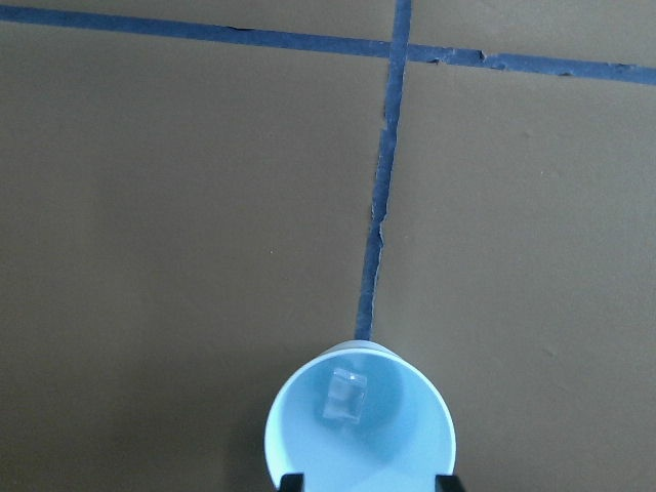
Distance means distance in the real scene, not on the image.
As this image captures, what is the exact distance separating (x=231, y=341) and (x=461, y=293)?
0.137 m

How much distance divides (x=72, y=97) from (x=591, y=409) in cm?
35.5

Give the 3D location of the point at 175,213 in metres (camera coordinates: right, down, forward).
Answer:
(-0.091, -0.018, 0.281)

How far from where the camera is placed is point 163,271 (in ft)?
0.922

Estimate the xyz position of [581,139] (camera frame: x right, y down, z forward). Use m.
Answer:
(0.144, -0.060, 0.271)

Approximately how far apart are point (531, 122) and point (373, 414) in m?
0.189

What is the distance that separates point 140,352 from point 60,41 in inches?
7.67

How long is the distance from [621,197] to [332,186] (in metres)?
0.165

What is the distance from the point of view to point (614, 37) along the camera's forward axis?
27.1 cm

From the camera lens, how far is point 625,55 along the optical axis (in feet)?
0.888

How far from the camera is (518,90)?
0.897ft

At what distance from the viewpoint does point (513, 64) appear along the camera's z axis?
274 mm

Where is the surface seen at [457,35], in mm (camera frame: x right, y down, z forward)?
(75, -122, 276)

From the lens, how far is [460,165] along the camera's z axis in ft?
0.899

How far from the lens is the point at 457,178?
0.274m

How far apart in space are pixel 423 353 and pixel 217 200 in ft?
0.491

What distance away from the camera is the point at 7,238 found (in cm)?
28.6

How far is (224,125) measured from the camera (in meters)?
0.281
